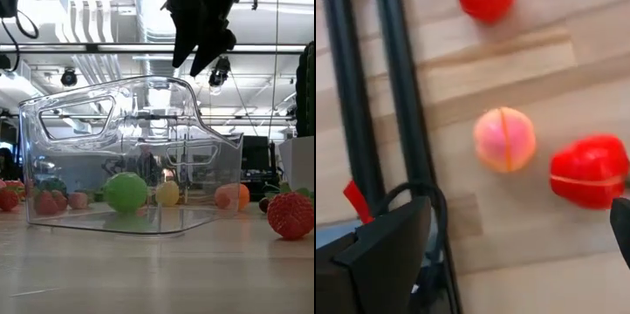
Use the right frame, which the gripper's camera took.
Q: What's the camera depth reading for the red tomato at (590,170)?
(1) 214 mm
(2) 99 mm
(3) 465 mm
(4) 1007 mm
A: 1
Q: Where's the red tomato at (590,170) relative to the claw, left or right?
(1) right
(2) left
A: 1
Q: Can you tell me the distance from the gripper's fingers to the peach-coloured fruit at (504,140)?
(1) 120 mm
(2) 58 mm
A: 1
